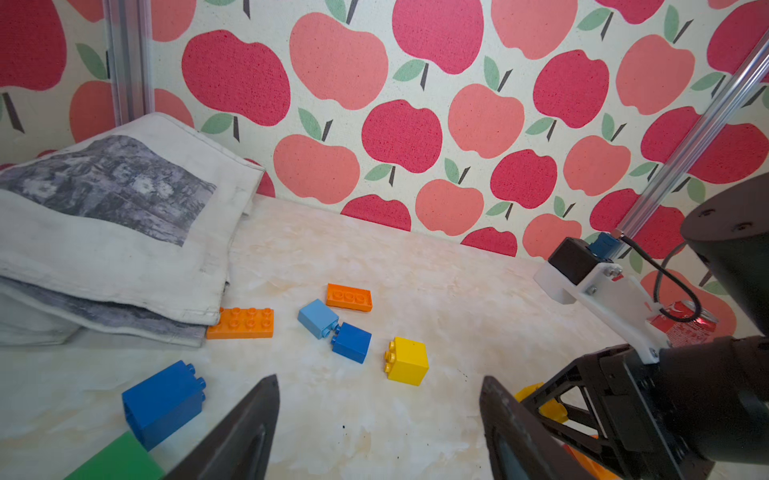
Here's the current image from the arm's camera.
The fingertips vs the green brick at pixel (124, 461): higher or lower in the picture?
higher
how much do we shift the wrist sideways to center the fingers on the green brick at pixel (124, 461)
0.156 m to the left
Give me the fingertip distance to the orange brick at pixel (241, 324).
approx. 0.251 m
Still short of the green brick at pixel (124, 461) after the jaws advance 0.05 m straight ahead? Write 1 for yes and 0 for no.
0
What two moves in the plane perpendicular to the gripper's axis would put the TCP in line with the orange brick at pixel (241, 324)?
0.150 m to the left and 0.125 m down
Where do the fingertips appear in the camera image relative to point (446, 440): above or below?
above
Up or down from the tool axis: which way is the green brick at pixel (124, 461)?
down
